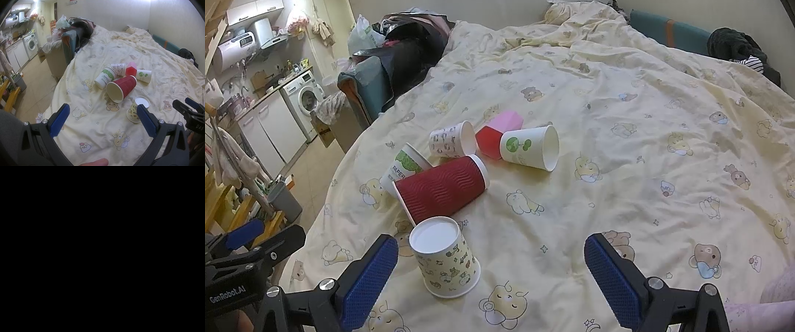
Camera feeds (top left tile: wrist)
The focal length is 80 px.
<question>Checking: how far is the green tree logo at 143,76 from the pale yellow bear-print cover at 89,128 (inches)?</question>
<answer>13 inches</answer>
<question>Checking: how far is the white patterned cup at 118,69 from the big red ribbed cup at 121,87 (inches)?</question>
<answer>6 inches</answer>
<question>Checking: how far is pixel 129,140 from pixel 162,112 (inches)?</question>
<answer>8 inches</answer>
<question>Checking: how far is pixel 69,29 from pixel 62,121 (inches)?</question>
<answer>32 inches</answer>
